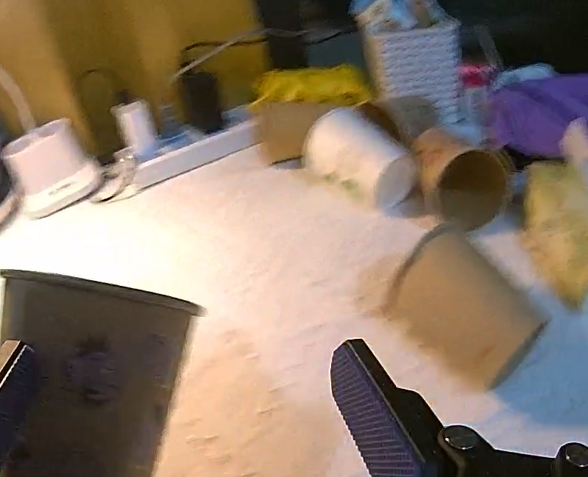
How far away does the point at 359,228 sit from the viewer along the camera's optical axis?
38.1cm

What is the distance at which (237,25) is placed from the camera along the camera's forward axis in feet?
1.589

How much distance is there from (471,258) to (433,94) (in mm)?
300

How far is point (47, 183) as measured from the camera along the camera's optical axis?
0.487 metres

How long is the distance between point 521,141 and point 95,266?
1.414 ft

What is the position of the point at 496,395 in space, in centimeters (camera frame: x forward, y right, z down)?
(24.0, 12.5, 9.1)

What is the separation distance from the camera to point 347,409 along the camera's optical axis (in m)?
0.113

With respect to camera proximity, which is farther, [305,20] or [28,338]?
[305,20]

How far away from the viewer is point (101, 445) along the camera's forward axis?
108 millimetres

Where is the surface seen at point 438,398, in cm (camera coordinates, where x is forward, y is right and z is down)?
(24.7, 8.9, 9.2)

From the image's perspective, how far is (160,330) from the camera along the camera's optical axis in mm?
118

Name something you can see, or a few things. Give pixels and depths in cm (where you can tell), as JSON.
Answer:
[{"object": "power strip", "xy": [190, 156], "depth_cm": 49.9}, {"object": "cloth", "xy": [570, 112]}]

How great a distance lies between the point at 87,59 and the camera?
1.551 feet

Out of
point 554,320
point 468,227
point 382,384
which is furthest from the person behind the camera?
point 468,227

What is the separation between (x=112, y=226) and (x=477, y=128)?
0.419m

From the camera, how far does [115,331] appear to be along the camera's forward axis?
11.1 cm

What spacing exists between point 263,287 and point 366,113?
0.638 feet

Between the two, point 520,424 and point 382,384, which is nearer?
point 382,384
